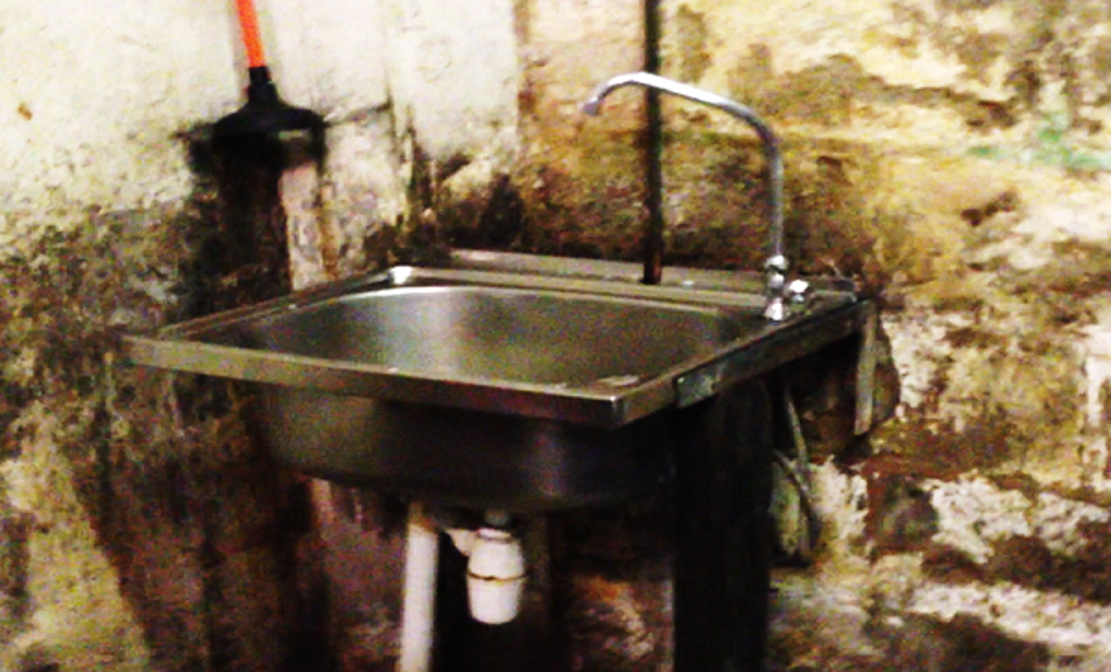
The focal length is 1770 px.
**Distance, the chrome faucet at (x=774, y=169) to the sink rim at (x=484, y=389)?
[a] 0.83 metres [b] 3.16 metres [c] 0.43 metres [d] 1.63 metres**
[c] 0.43 metres

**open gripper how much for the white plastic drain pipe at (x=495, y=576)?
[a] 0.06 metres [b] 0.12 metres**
[a] 0.06 metres

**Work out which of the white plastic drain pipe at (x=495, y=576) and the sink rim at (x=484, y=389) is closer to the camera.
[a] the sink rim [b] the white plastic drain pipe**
[a] the sink rim

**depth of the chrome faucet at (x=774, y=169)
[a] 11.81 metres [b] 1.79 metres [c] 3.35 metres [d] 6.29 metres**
[b] 1.79 metres

